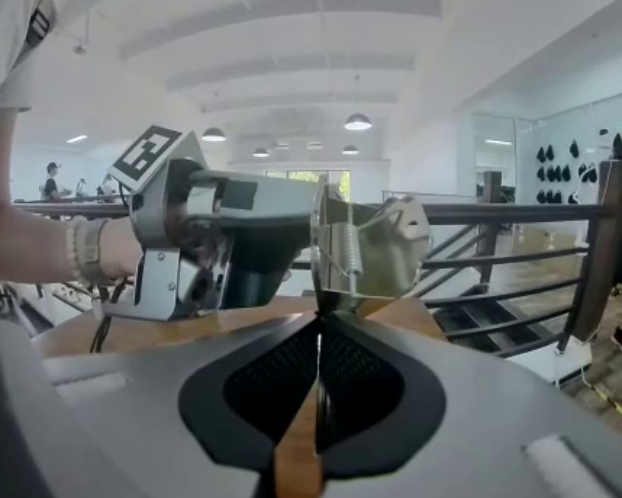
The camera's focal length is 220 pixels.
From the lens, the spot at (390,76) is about 354 cm away.
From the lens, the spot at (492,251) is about 196 cm away.
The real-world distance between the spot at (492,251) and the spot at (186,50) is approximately 574 cm.
